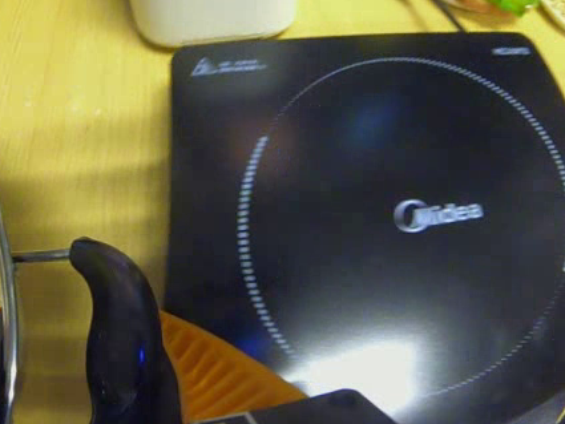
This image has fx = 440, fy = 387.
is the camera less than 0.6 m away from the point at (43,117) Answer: Yep.
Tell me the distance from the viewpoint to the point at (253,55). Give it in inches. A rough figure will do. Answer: It's roughly 10 in from the lens.
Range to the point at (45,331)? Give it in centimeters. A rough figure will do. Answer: 22 cm, roughly.
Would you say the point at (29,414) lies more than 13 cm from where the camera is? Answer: Yep.
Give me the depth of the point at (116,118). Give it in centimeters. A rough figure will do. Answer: I'd say 28 cm.
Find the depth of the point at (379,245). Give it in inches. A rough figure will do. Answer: The point at (379,245) sits about 8 in away.
